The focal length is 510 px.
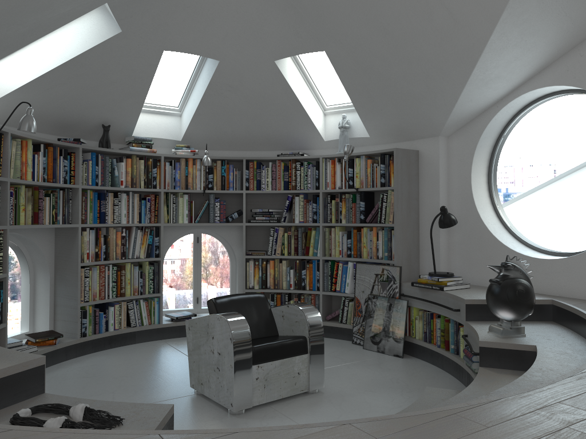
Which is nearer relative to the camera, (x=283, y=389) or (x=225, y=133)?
(x=283, y=389)

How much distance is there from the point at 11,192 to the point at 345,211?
326cm

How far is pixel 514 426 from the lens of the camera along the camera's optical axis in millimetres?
1579

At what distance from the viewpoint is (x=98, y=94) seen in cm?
487

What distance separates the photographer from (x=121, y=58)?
15.1ft

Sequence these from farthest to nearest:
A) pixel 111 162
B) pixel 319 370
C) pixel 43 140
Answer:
pixel 111 162
pixel 43 140
pixel 319 370

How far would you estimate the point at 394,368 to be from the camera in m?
4.50

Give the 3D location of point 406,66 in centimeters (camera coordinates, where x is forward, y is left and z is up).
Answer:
(444, -99, 121)

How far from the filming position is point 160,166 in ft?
18.5

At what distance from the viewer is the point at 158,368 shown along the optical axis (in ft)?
14.8

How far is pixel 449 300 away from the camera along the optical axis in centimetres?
437

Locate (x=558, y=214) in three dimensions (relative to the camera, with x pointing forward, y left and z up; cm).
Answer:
(2236, -1169, -43)

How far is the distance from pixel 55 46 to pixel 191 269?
28256 mm

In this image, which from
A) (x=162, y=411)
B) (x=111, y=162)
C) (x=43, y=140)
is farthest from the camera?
(x=111, y=162)

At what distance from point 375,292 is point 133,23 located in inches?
135

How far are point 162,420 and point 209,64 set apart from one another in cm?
400

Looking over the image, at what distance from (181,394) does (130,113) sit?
2.94 meters

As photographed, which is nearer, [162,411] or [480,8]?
[162,411]

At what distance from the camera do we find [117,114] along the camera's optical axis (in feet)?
17.2

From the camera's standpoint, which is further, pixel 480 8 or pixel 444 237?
pixel 444 237

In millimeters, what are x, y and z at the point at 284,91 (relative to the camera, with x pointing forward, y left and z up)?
(5413, 89, 1209)

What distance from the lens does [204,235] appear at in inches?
1268

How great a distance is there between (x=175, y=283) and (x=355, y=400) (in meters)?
28.5
